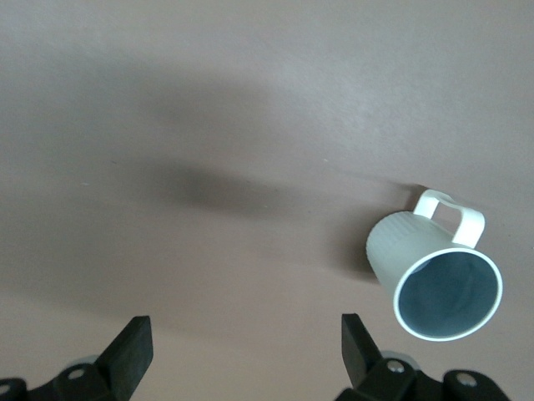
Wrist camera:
the cup @ (435, 280) horizontal offset from tool tip (centimeters) ... 17.3 right
forward gap from fingertips along the tool axis to the cup @ (435, 280) (centimeters) ... 14.2
